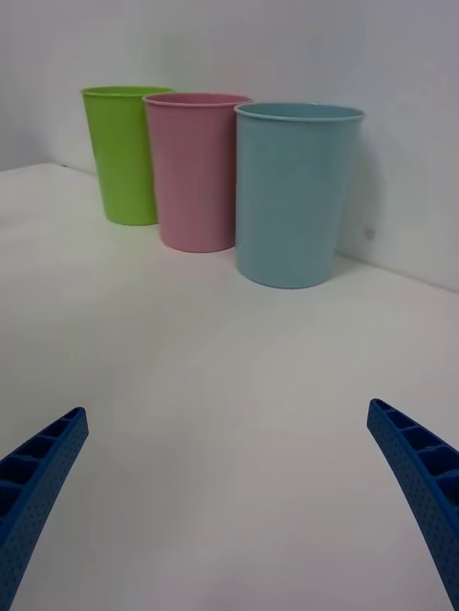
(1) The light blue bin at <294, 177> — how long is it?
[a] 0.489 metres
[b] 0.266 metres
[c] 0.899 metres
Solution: b
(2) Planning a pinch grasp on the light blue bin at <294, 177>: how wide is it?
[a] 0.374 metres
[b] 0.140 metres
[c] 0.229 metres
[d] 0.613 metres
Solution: b
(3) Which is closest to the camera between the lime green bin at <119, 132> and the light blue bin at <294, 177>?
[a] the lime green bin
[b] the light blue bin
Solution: b
